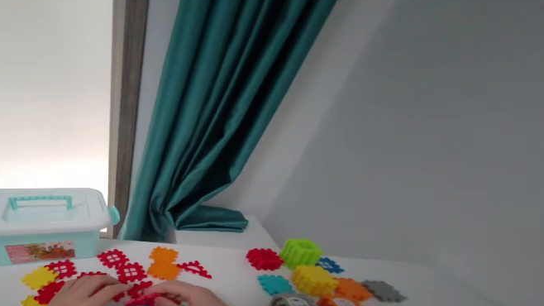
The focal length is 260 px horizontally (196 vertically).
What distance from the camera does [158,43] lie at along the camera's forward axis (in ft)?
2.91

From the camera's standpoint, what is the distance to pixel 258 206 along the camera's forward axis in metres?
1.28

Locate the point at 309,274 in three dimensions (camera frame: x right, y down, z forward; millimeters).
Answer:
(76, 278, 494)

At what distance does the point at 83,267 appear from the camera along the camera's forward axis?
1.120 ft

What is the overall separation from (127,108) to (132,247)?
67.6 cm

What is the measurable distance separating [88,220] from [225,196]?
0.86m

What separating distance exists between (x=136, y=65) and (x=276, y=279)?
2.919 feet

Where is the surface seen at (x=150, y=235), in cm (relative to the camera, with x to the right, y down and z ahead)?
(-51.2, 50.5, 113.6)

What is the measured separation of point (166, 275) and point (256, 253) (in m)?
0.20

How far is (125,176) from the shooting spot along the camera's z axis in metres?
0.99

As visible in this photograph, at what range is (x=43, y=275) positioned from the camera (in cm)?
28.6

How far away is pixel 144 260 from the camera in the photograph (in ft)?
1.39

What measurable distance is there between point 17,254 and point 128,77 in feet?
2.63

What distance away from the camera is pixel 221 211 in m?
1.17

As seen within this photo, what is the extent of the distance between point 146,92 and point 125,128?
0.17 meters

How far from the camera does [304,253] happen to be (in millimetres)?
554

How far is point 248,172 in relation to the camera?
1.21 m

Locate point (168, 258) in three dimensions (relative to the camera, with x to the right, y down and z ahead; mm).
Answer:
(-168, 265, 452)
